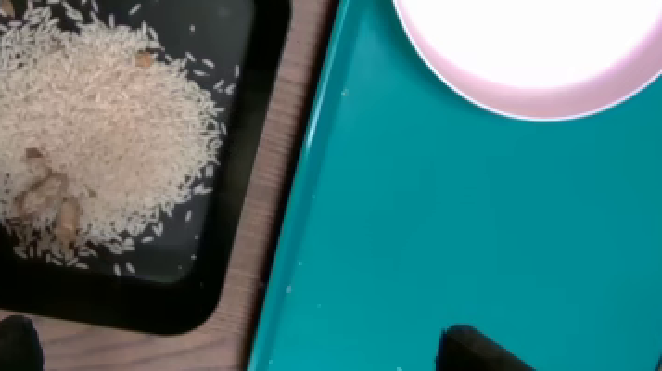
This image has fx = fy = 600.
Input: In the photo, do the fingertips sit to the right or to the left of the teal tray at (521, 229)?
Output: Left.
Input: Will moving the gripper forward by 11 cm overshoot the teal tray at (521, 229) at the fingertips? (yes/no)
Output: No.
